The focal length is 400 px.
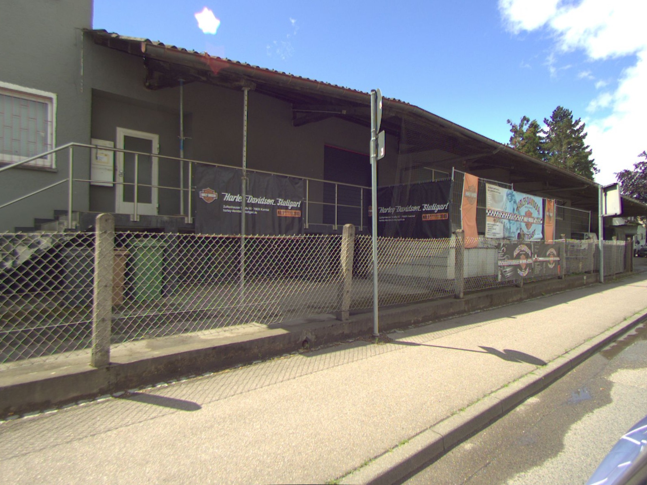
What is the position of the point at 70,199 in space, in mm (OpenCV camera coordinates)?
(-4932, -816, 7675)

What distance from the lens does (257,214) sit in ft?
28.5

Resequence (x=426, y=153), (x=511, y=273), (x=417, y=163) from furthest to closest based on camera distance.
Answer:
(x=426, y=153), (x=417, y=163), (x=511, y=273)

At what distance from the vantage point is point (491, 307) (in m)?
8.22

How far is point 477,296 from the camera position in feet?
26.2

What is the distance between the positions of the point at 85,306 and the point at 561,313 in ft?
27.9

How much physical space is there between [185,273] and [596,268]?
1324 cm

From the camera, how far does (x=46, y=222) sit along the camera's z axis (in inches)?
272

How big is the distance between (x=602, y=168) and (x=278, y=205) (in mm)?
68276

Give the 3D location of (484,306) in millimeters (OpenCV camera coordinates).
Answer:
(3217, 1233, 8153)

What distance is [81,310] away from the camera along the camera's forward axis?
5.99 meters

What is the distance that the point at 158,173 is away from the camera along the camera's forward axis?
932cm

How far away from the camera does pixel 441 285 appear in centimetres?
958

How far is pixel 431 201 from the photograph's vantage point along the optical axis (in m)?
9.80

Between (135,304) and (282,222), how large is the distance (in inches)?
142

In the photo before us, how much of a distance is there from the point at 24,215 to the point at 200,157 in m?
3.76

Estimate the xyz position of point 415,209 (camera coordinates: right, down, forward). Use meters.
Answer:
(2.31, -0.80, 10.10)

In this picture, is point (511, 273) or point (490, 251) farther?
point (490, 251)

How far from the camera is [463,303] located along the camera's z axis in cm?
759

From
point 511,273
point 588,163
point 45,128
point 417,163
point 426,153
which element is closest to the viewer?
point 45,128

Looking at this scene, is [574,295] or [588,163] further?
[588,163]

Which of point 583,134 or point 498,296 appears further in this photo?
point 583,134

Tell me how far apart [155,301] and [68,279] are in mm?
1347
